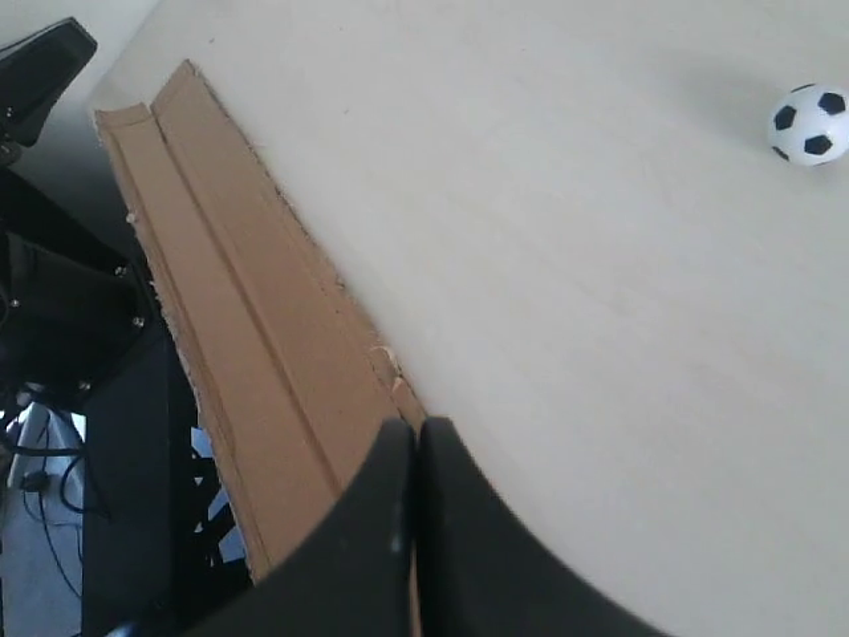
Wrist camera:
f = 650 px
[request] sideways and vertical correction to aim the gripper at the ball seen at column 808, row 126?
Options: right: 16.8cm and down: 3.9cm | left: 16.8cm and down: 3.9cm | right: 16.8cm and up: 3.9cm | left: 16.8cm and up: 3.9cm
[reply] right: 16.8cm and up: 3.9cm
